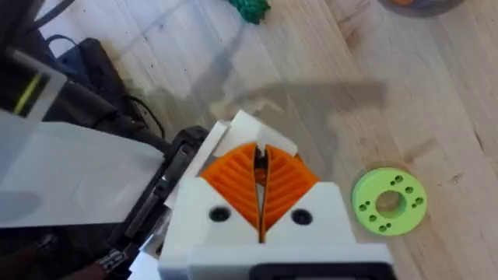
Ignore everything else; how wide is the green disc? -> Around 0.091 meters across.
